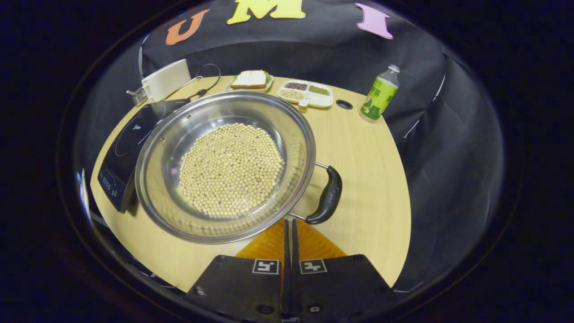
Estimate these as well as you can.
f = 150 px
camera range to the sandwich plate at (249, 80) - 372 mm.
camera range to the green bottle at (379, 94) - 270 mm.
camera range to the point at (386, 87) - 243 mm.
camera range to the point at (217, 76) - 526 mm.
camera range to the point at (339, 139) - 302 mm.
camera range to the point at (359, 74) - 478 mm.
